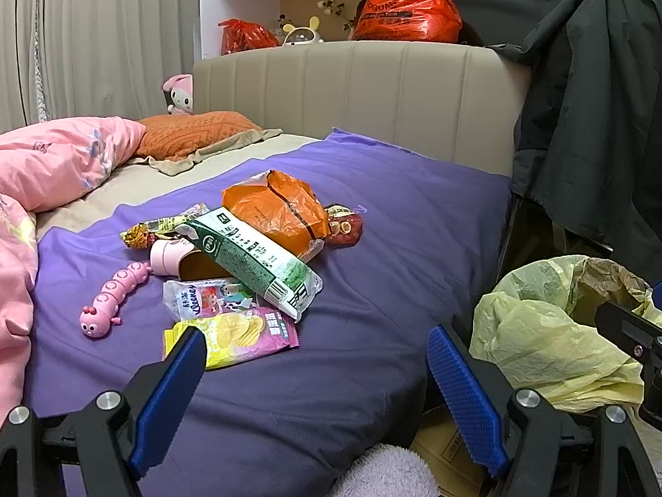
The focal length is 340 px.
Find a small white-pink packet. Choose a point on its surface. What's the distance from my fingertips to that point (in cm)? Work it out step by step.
Where the fingertips would meet: pixel (314, 333), depth ≈ 13.1 cm
Small white-pink packet: pixel (202, 298), depth ≈ 33.6 cm
Ahead = object depth - fingertip depth = 33.6 - 13.1 = 20.5 cm
Right of the fingertips ≈ -11.5 cm
Down from the fingertips ≈ 2.1 cm
Distance = sqrt(ahead^2 + right^2 + down^2) = sqrt(20.5^2 + (-11.5)^2 + 2.1^2) = 23.6 cm
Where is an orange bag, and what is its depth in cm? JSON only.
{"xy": [278, 212], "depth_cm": 42.9}
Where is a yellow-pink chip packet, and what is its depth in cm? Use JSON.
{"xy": [236, 337], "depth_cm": 30.8}
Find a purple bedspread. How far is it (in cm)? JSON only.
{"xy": [403, 234], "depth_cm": 50.1}
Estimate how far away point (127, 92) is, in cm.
184.2
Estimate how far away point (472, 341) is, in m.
0.334
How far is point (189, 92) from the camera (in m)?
1.927
